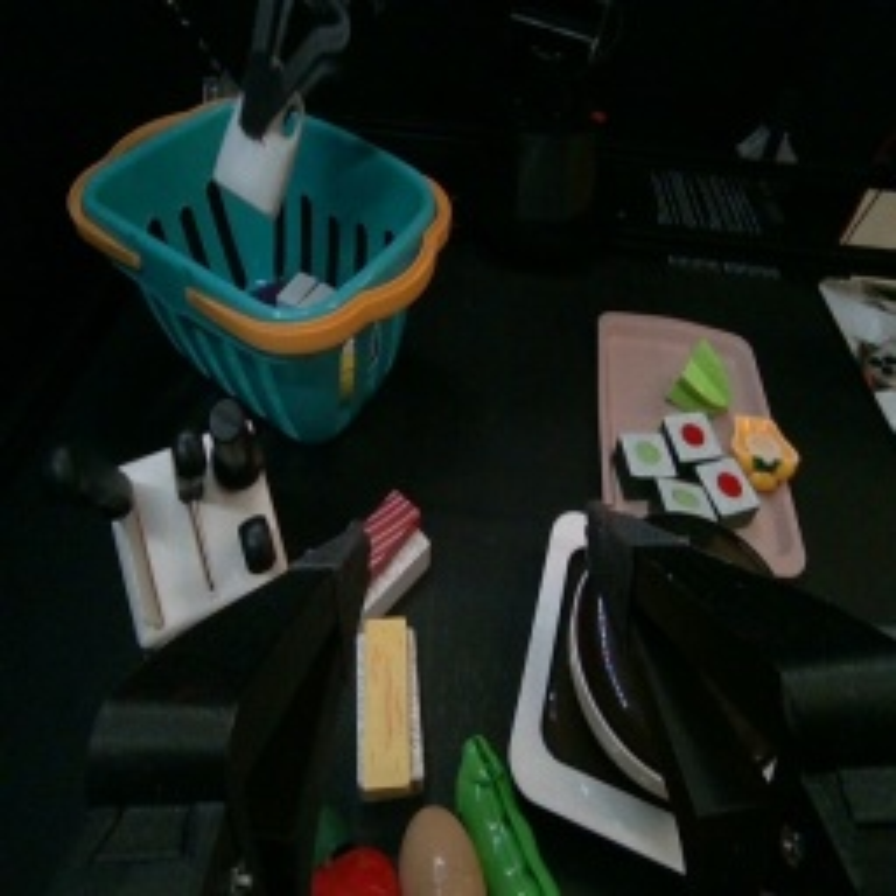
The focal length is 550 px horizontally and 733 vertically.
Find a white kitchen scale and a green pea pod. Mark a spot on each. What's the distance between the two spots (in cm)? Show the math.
White kitchen scale: pixel (530, 743), depth ≈ 28.2 cm
Green pea pod: pixel (502, 834), depth ≈ 26.0 cm
Offset across the image ≈ 2.9 cm
Depth offset = 28.2 - 26.0 = 2.2 cm
Straight-line distance = sqrt(offset across the image^2 + depth offset^2) = sqrt(2.9^2 + 2.2^2) = 3.6 cm
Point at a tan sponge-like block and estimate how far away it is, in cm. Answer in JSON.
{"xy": [386, 701], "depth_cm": 29.5}
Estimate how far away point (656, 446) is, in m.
0.404
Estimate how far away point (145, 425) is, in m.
0.412
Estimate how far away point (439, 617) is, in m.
0.340
